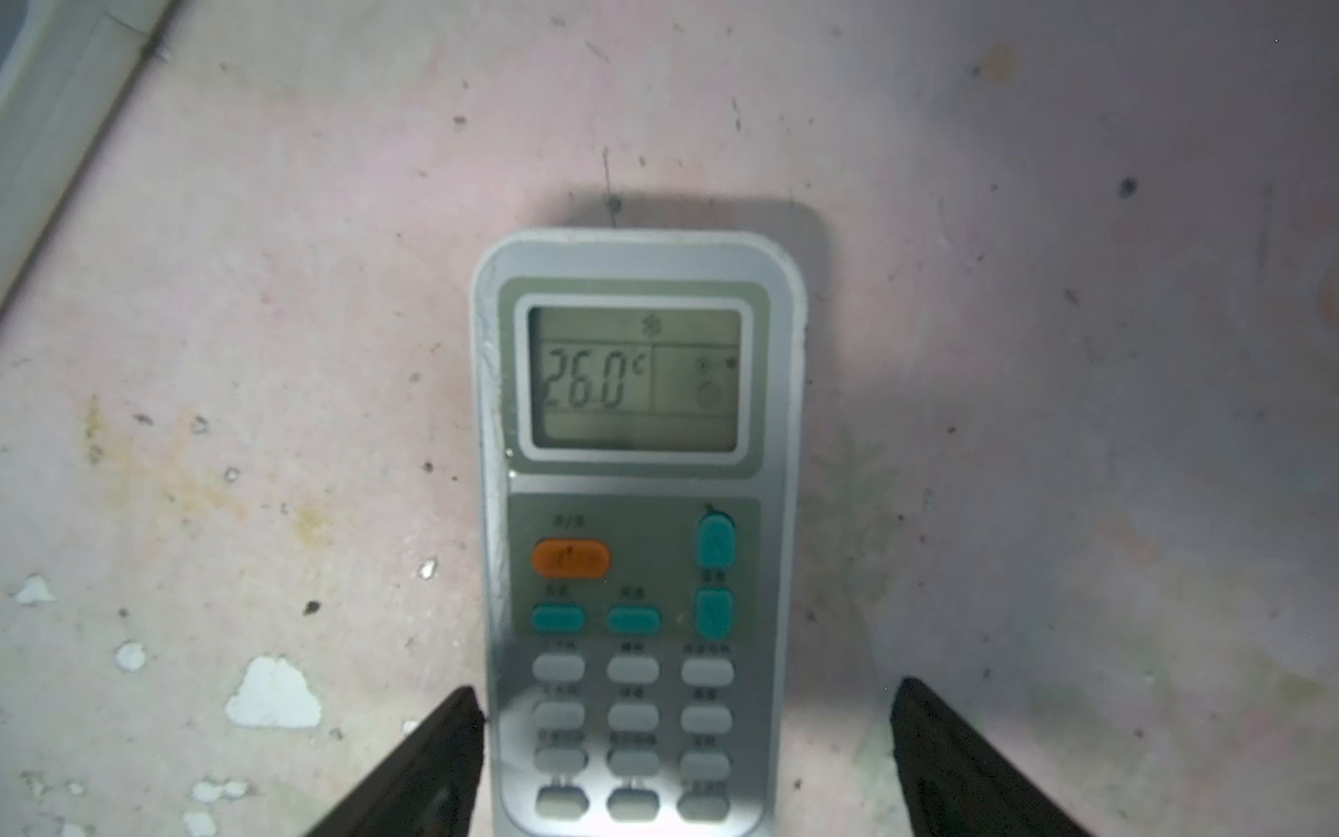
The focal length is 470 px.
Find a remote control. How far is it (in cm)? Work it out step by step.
Position in the image: (637, 508)
Opposite edges: (483, 532), (793, 532)
Apparent size = 793 - 483 = 310 px
True size ~ 5.5 cm
Depth = focal length * true size / apparent size = 470 * 5.5 / 310 = 8.3 cm
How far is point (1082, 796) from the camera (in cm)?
10.8
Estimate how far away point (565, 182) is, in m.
0.088
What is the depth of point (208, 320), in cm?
9.2
